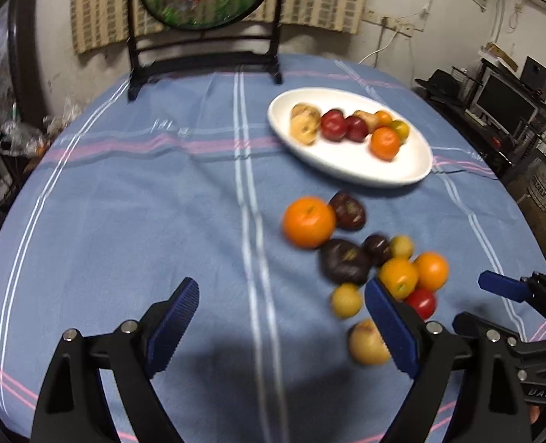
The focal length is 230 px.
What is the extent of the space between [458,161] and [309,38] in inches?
39.63

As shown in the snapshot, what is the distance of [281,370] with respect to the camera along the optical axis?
144 millimetres

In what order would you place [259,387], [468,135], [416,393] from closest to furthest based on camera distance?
[416,393] → [259,387] → [468,135]

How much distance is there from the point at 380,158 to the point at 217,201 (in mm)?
235

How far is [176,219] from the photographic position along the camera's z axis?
215 millimetres

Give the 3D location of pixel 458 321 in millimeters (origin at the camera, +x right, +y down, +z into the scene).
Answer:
(123, 69, 109)

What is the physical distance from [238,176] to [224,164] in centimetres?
2.7

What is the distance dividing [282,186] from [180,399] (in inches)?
9.11

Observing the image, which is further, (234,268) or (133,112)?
(133,112)

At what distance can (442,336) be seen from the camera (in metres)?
0.059

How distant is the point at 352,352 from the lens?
146 millimetres

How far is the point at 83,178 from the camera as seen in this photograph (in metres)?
0.236

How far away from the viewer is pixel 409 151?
318mm

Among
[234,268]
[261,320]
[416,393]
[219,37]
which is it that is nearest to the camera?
[416,393]

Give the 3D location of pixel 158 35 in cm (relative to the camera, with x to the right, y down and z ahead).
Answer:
(-57.1, -90.0, 76.3)

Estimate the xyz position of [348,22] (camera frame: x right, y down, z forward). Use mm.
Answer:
(339, -917, 739)

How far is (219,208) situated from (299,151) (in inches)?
4.38

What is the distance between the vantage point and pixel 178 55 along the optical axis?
0.877m

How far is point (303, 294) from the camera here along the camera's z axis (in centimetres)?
18.2

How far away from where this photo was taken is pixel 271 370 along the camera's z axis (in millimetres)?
143

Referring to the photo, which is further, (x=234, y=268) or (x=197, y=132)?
(x=197, y=132)

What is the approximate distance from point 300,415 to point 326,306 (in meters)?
0.092
